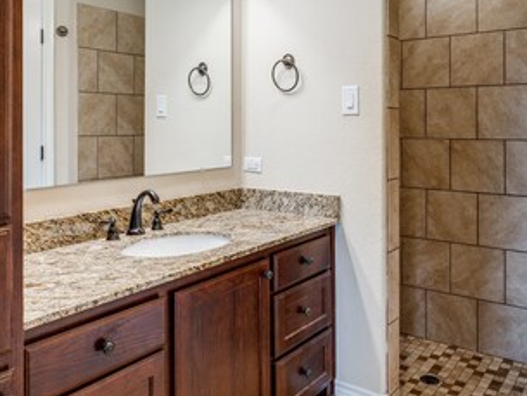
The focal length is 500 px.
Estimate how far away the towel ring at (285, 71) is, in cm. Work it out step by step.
Edges: (285, 53), (285, 94)
Physical size ≈ 19.4 cm
Size in the image = 94 − 53 = 41 px
Distance from the camera = focal length × physical size / size in the image = 500 × 19.4 / 41 = 236.6 cm
